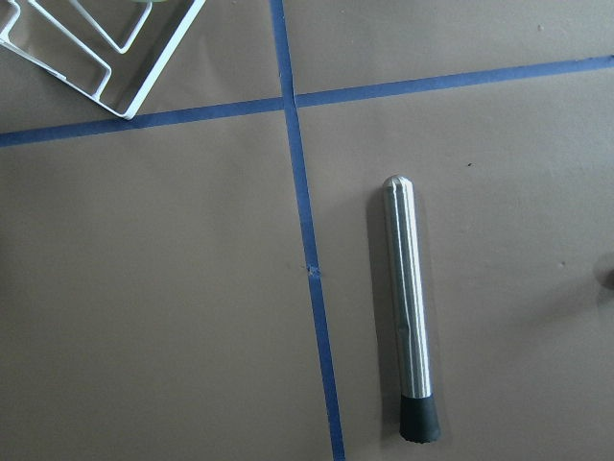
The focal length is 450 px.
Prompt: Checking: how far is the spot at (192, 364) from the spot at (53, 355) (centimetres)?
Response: Approximately 10.7 centimetres.

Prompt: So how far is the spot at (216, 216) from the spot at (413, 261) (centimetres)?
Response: Approximately 15.7 centimetres.

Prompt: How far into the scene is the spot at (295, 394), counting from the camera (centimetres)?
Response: Approximately 36.2 centimetres.

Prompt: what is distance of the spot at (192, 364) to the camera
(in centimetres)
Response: Approximately 35.5 centimetres.

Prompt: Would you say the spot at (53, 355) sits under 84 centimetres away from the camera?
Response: Yep.

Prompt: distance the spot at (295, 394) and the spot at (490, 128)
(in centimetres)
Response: Approximately 26.5 centimetres.

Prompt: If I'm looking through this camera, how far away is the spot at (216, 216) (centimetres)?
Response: Approximately 34.8 centimetres.

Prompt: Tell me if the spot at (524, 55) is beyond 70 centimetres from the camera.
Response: Nope.

